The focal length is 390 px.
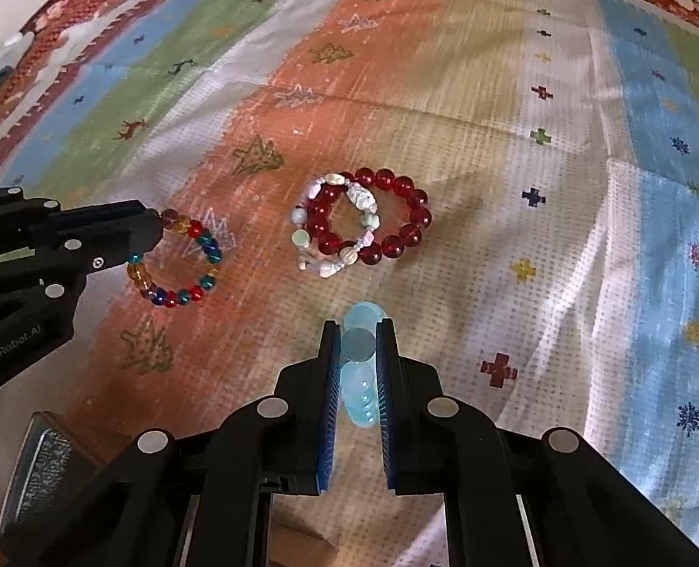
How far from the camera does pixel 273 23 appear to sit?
1.120 feet

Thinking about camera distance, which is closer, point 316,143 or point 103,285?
point 103,285

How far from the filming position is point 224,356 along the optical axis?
206 mm

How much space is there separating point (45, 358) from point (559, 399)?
32.2 cm

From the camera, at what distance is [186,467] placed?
0.223 feet

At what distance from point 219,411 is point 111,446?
7.8cm

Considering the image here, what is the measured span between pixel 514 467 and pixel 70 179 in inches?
14.59

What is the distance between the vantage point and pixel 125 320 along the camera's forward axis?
8.54 inches

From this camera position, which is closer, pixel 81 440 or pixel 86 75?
pixel 81 440

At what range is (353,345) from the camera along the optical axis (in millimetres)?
127

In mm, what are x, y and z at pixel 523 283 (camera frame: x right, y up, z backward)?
(99, -1, -206)

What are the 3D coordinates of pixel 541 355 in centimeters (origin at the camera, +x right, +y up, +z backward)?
(10.3, -4.1, -19.0)

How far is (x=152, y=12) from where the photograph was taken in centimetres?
39.7

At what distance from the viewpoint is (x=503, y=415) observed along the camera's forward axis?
0.178 meters

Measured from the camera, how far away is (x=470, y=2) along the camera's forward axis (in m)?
0.335

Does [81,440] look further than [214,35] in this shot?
No

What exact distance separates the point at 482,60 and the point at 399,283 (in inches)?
8.92
